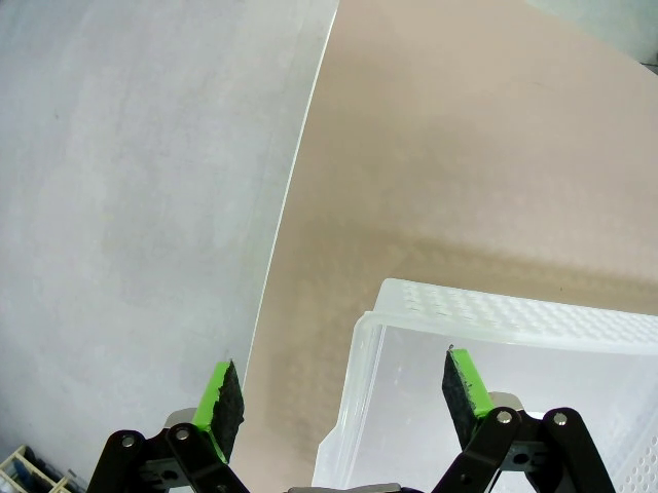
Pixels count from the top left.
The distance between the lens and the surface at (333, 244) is 204 millimeters.
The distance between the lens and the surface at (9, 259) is 1404 millimeters.
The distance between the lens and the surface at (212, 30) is 1005 millimeters.
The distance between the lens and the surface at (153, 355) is 1359 millimeters.
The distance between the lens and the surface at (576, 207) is 175 millimeters.
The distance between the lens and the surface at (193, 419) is 100 millimeters.
